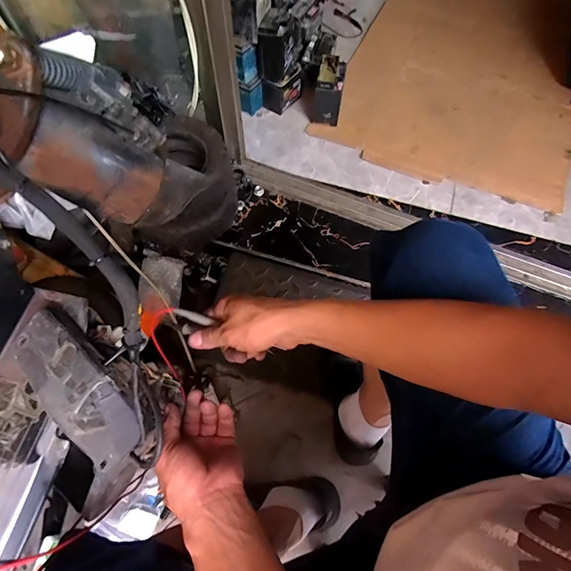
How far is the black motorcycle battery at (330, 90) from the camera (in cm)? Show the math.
Edge pixels: (334, 55), (322, 124)
Real size ≈ 19.8 cm
Apparent size = √((334 - 322)² + (124 - 55)²) = 70 px
Focal length ≈ 370 px
Distance from the camera = focal length × real size / apparent size = 370 × 19.8 / 70 = 104.7 cm
